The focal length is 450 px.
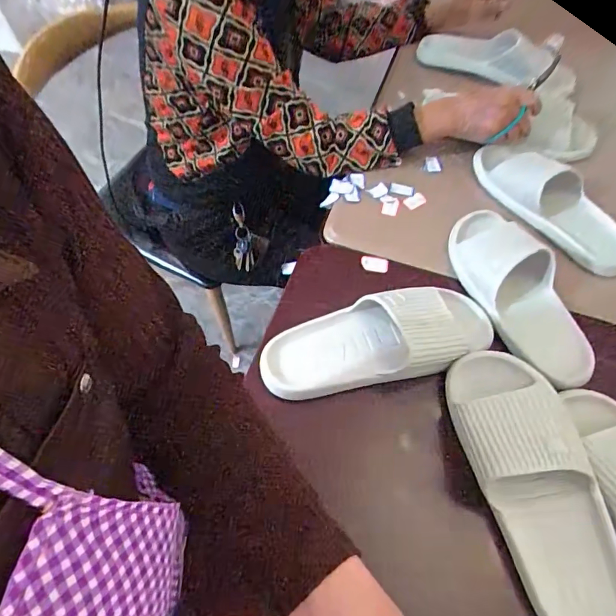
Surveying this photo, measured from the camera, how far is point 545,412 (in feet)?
1.508

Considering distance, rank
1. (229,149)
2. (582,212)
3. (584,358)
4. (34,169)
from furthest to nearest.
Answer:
1. (229,149)
2. (582,212)
3. (584,358)
4. (34,169)

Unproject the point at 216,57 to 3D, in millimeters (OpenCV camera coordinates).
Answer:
(-128, -350, 624)

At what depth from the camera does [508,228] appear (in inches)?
23.37

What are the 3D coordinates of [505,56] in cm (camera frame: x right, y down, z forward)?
(35.1, -44.7, 79.3)

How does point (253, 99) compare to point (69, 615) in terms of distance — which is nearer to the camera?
point (69, 615)

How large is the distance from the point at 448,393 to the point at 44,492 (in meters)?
0.433

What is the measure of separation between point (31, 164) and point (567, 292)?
63.5 cm

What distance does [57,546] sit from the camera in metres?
0.165

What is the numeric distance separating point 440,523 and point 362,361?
0.637ft

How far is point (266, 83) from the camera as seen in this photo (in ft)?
2.127

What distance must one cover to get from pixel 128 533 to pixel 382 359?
367 mm

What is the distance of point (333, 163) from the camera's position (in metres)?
0.705

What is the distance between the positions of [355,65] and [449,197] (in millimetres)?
1295

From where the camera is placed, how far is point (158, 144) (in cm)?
82.8

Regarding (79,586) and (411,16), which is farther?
(411,16)

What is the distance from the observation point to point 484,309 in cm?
57.2

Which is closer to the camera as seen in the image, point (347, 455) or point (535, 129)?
point (347, 455)

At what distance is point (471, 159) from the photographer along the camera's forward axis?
726 mm

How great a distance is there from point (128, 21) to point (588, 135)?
3.734 feet

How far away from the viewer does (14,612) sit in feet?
0.494

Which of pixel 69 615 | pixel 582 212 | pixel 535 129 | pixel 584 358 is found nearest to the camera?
pixel 69 615

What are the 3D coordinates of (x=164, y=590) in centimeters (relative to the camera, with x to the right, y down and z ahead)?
(-7.2, 14.2, 22.4)
